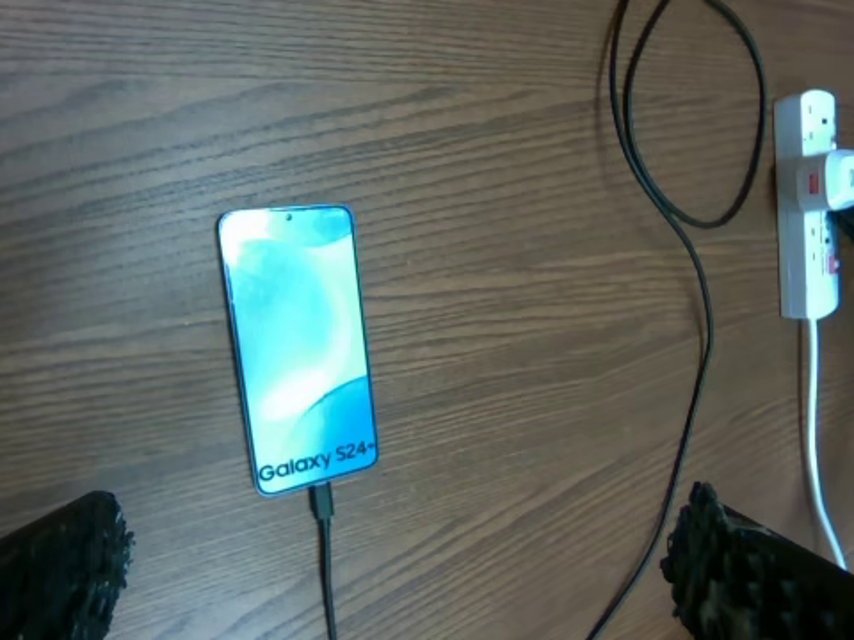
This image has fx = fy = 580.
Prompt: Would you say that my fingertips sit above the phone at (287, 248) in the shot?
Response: no

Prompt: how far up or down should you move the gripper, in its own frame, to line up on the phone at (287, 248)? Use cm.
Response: down by 3.1

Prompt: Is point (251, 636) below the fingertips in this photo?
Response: yes

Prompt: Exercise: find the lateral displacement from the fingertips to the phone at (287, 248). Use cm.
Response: left by 6.6

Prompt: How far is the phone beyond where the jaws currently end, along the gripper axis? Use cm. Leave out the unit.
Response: 23.1

